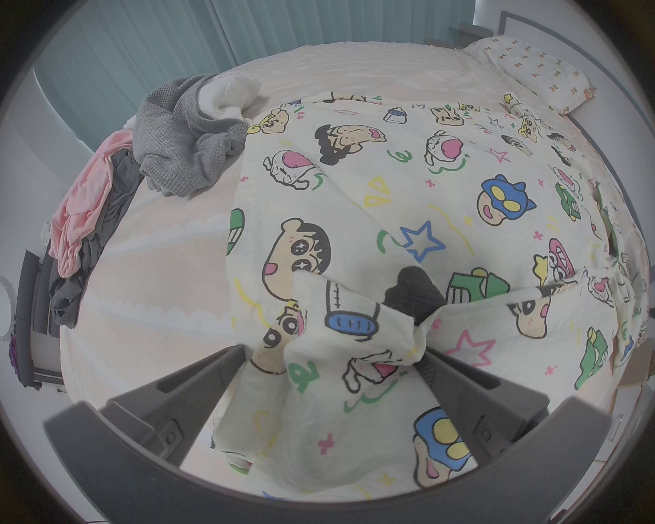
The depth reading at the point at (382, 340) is 2.5 in.
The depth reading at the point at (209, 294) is 4.3 in.
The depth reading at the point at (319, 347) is 2.5 in.
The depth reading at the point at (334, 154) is 4.9 in.
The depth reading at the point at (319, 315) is 2.7 in.
